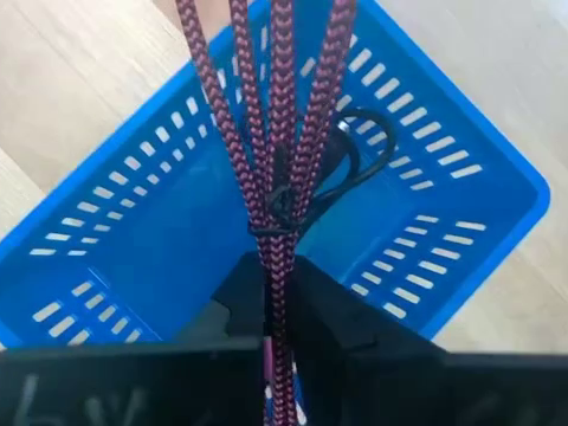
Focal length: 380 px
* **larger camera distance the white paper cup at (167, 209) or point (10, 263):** white paper cup not found
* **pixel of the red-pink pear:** not in view
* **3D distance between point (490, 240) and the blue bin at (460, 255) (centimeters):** 1
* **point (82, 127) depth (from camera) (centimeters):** 16
